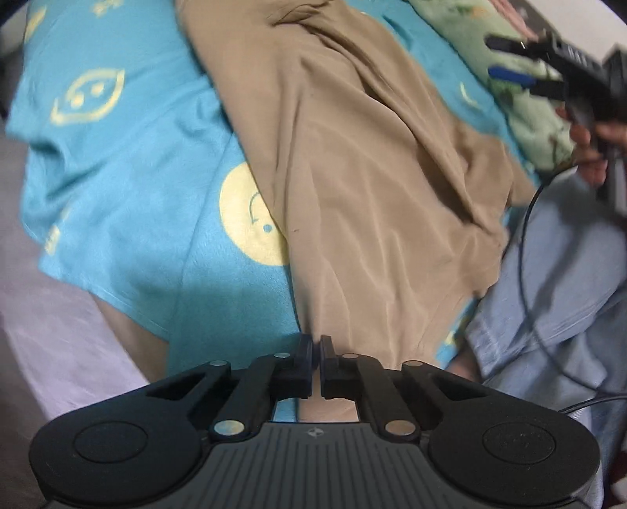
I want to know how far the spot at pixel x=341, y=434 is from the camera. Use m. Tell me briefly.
The spot at pixel x=341, y=434 appears at a camera distance of 0.059 m.

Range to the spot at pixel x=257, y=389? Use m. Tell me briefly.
Seen from the camera, the spot at pixel x=257, y=389 lies at a depth of 0.080 m.

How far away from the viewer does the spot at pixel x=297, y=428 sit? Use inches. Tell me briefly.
The spot at pixel x=297, y=428 appears at a camera distance of 2.4 in.

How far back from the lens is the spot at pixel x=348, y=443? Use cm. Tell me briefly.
The estimated depth of the spot at pixel x=348, y=443 from the camera is 5.6 cm.

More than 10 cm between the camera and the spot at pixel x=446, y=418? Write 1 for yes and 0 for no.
0

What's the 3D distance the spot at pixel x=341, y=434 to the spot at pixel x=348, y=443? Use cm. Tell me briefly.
From the spot at pixel x=341, y=434 to the spot at pixel x=348, y=443 it is 0.4 cm.

